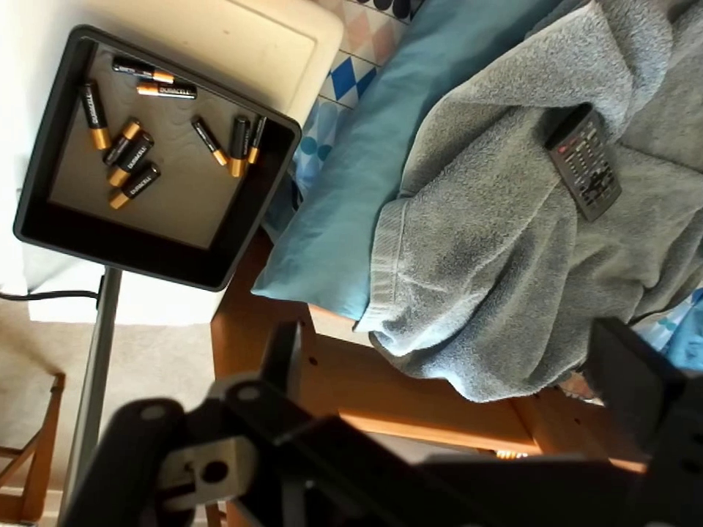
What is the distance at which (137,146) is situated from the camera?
436 millimetres

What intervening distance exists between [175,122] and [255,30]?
100mm

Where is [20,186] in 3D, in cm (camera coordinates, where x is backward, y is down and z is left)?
(-45.4, -6.6, 28.1)

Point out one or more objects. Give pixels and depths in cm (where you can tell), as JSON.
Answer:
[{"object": "towel", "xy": [489, 242], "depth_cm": 48.8}, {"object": "light blue pillow", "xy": [342, 212], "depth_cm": 48.4}, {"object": "ribbed band", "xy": [387, 256]}]

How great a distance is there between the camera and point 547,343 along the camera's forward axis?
63.5 centimetres

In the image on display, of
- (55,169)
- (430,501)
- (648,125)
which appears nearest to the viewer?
(430,501)

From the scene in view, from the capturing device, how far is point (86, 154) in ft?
1.441

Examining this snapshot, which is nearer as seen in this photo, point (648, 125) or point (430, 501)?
point (430, 501)

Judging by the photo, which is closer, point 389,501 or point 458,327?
point 389,501

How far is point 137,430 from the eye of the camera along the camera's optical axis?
101mm

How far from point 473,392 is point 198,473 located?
1.875ft

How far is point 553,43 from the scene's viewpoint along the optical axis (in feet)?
1.447

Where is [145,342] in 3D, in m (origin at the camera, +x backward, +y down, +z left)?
(-1.555, 0.232, 0.600)

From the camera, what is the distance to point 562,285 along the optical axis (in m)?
0.609

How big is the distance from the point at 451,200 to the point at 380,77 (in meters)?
0.128

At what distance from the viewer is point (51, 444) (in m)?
1.374

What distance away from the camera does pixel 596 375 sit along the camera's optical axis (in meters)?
0.155

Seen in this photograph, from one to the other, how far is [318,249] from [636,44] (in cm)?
32.2
